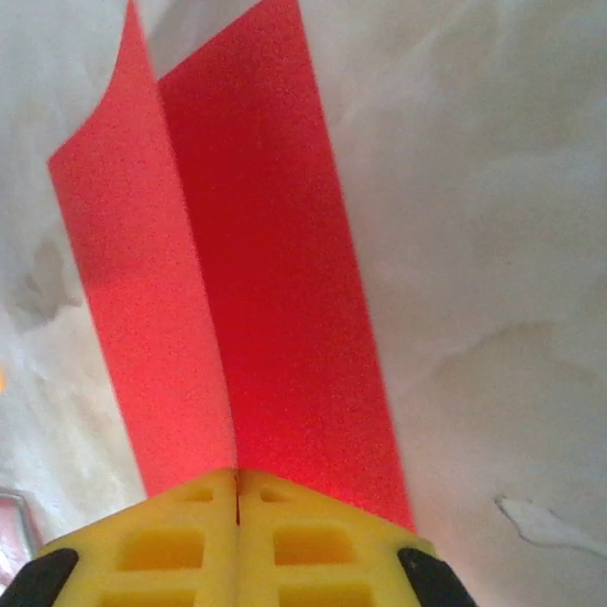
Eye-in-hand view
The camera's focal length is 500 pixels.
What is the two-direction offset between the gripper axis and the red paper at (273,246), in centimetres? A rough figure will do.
right: 1 centimetre, up: 4 centimetres

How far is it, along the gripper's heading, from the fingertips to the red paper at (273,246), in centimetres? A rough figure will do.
2 centimetres

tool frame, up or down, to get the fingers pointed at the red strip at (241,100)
up

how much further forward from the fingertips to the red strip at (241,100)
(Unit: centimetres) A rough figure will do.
3 centimetres

